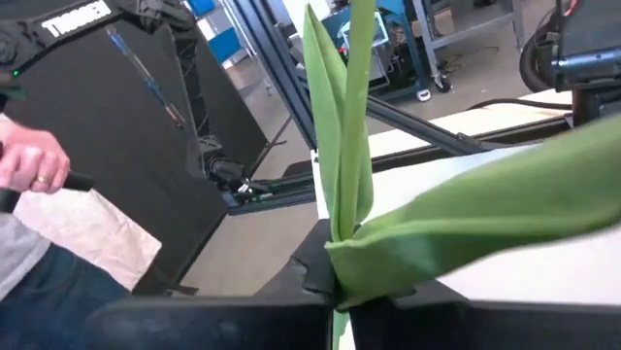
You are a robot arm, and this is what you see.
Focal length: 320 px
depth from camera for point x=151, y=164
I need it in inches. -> around 81.7 in
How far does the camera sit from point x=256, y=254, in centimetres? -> around 197.3 cm
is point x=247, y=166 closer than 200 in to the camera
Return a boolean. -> true
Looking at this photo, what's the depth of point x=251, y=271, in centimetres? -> around 185.4 cm
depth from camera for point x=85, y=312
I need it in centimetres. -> around 60.8 cm
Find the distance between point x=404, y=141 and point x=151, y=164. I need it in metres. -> around 1.935 m
